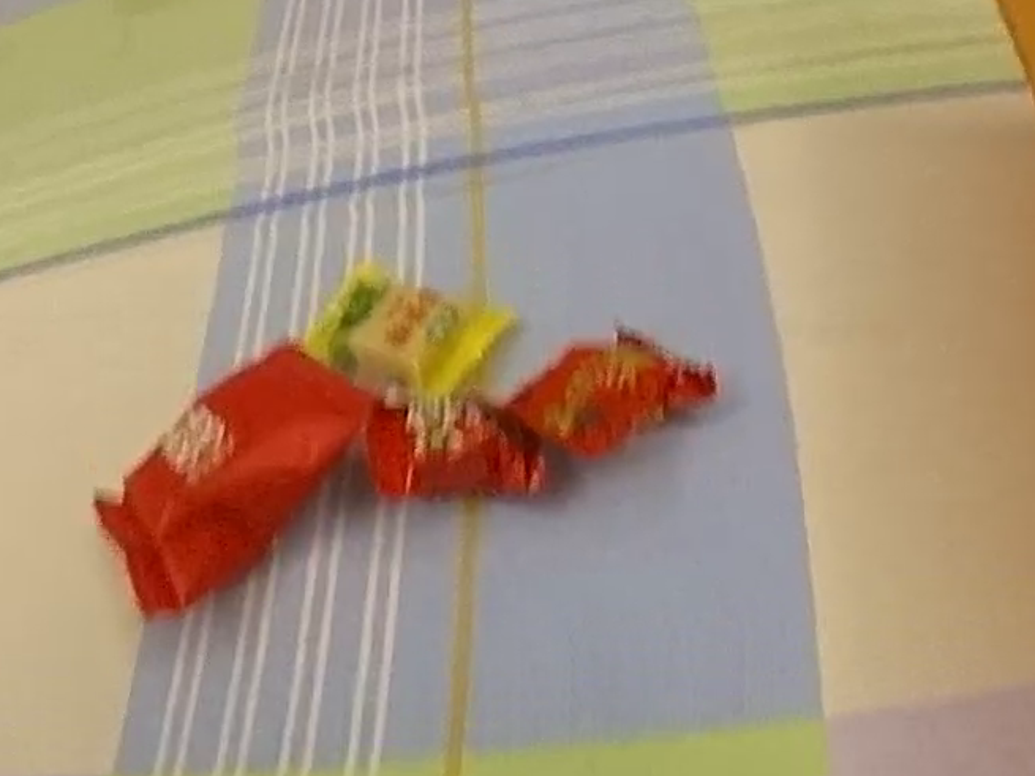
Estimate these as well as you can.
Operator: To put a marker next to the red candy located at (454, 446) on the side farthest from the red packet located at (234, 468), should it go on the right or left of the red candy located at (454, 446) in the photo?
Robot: right
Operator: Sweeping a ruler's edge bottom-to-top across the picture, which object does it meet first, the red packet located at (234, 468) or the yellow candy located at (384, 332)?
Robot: the red packet
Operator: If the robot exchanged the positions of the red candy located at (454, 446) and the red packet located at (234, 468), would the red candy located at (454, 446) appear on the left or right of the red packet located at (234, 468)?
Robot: left
